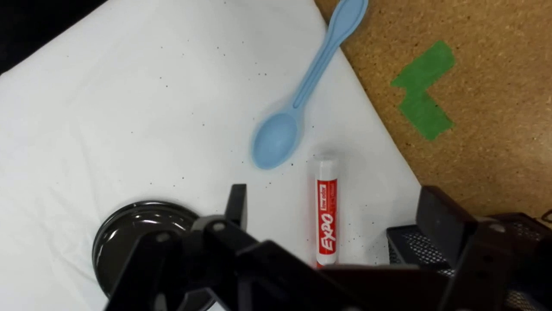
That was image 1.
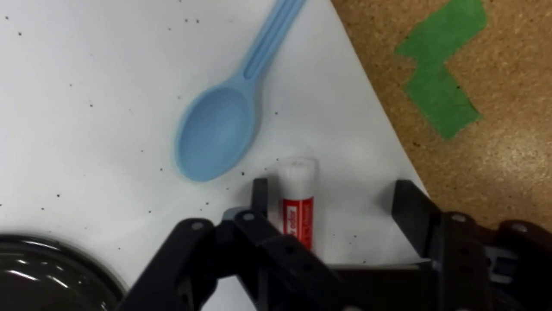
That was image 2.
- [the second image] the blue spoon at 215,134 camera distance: 6.1 in.
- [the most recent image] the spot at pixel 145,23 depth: 5.6 in.
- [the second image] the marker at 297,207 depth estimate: 6.4 in.
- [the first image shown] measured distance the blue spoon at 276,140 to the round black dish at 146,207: 5.0 in.
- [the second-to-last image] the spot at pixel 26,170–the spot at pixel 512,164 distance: 16.1 in.
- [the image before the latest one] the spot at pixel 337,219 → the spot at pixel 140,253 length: 7.8 in.
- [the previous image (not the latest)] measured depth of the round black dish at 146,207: 10.8 in.
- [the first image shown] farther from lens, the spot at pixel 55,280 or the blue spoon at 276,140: The spot at pixel 55,280.
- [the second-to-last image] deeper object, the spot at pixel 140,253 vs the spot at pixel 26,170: The spot at pixel 26,170.
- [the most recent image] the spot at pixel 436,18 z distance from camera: 6.2 in.
